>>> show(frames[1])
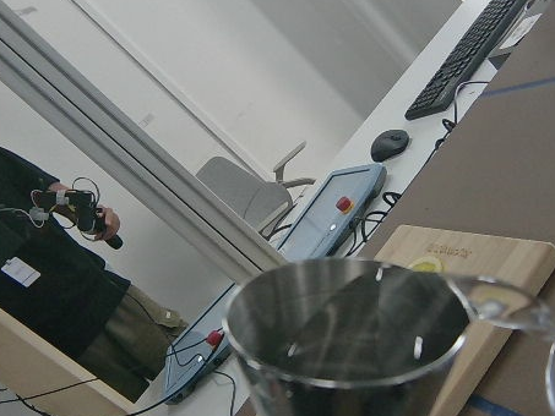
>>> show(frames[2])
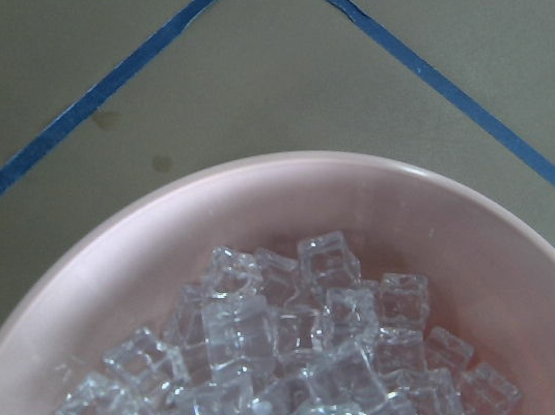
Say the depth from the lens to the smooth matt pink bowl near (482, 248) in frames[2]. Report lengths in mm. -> 169
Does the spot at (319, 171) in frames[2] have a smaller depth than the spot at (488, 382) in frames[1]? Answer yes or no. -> Yes.
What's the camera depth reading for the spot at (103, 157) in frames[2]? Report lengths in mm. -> 240
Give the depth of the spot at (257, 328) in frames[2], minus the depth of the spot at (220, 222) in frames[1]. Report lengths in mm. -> -481
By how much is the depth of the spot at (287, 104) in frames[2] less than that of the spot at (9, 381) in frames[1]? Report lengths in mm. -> 919
